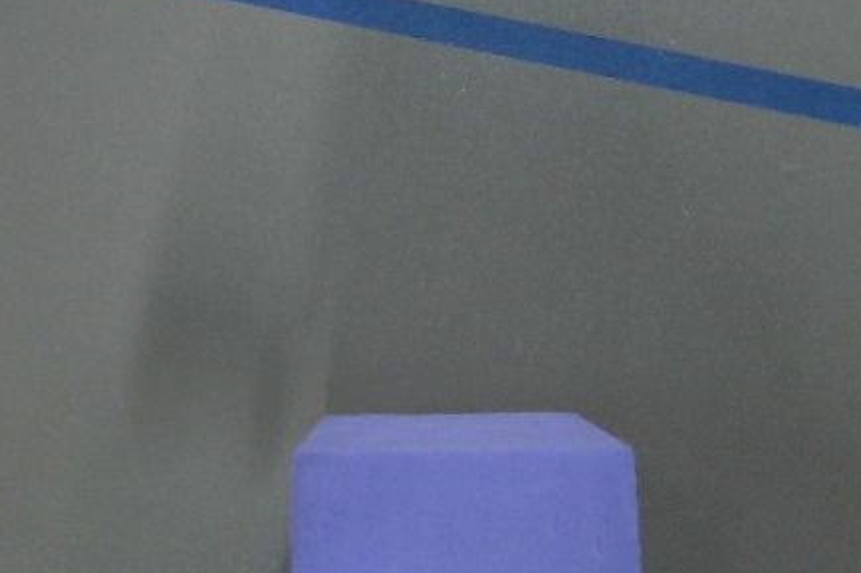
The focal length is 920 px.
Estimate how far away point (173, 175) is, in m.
0.229
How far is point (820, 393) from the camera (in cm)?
22.0
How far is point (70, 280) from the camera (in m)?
0.225
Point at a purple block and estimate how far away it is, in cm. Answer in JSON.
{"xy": [447, 528], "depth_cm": 15.9}
